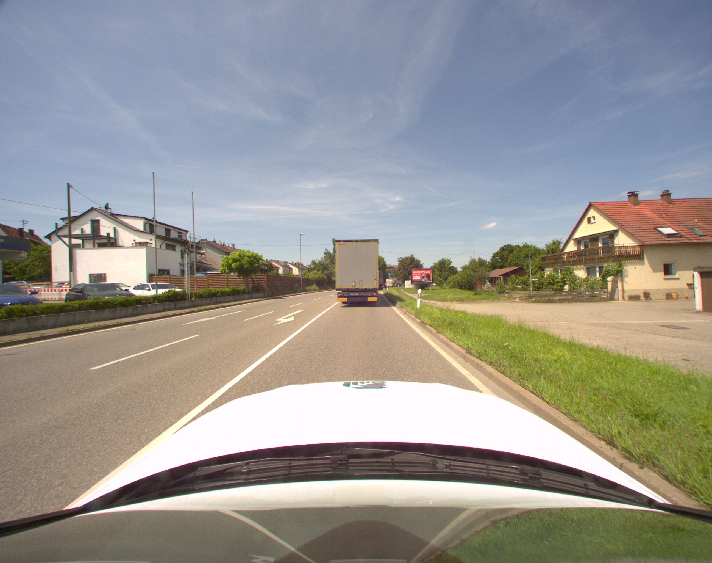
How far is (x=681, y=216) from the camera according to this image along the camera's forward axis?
2399 cm

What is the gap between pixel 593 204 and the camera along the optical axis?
86.8ft

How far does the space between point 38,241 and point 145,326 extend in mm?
75636

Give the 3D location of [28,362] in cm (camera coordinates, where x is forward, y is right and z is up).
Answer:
(532, -664, -163)

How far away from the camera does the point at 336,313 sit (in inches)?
506

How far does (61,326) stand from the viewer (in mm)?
9030

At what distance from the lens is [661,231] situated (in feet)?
72.9

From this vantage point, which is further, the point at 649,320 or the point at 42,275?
the point at 42,275

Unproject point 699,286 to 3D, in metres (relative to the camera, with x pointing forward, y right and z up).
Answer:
(14.93, 18.98, -0.34)

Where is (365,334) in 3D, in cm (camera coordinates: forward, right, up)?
(749, 14, -151)

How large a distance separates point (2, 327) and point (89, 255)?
945 inches

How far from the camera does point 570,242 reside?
29.5m

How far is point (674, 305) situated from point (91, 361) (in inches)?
1178

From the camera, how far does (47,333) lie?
7948mm

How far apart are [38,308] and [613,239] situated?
123 ft

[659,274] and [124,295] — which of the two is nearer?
[124,295]

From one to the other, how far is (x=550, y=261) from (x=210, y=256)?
55.1 metres

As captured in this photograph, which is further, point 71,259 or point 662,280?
point 71,259

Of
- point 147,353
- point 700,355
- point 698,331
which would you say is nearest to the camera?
point 147,353

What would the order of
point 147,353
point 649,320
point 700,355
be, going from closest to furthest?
point 147,353 < point 700,355 < point 649,320

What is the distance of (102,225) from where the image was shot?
29973mm

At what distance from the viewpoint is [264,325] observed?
30.4 feet

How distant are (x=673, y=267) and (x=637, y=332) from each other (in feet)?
65.0
